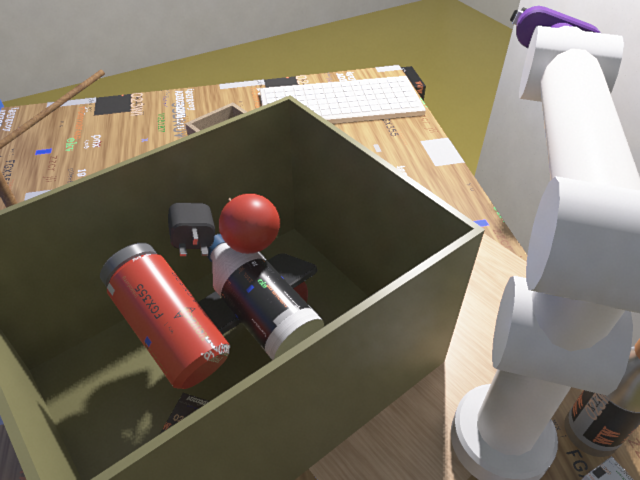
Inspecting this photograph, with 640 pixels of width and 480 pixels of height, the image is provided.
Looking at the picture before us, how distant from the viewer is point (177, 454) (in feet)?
1.228

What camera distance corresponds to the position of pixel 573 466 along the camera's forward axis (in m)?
0.566

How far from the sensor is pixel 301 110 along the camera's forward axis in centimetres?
64.5

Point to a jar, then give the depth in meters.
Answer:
(164, 315), 0.508 meters

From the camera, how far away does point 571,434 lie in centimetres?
58.1

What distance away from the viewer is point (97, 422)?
59.3 centimetres

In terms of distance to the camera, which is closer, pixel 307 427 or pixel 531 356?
pixel 531 356

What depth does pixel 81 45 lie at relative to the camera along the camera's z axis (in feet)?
8.659

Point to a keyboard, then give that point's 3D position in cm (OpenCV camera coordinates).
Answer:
(354, 99), at (6.6, -26.9, 104.2)

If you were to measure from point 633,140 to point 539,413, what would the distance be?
2.017ft

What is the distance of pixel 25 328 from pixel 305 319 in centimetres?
32.1

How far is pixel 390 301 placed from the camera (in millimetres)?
455

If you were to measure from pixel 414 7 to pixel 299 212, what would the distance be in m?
3.078

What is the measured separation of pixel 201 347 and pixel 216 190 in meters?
0.231

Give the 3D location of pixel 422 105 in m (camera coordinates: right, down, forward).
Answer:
(0.195, -0.255, 1.033)

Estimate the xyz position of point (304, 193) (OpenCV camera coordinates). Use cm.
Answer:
(-2.1, -6.3, 73.3)

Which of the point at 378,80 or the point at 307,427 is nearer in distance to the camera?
the point at 307,427

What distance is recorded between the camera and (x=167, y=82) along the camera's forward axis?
2.755 m

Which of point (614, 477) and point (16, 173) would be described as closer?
point (614, 477)
